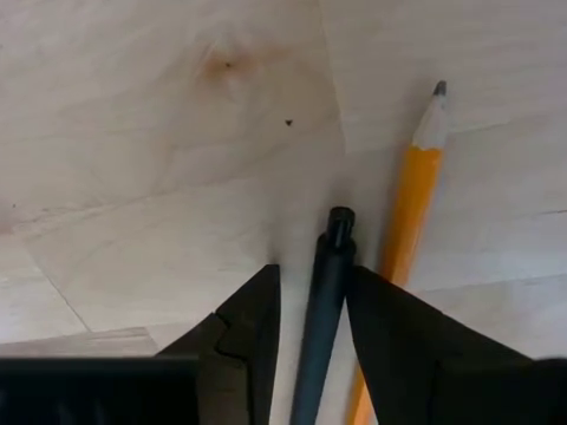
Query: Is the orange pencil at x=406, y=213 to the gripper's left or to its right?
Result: Right, that's it.
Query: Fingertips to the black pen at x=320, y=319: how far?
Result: Around 1.1 centimeters to the black pen at x=320, y=319.
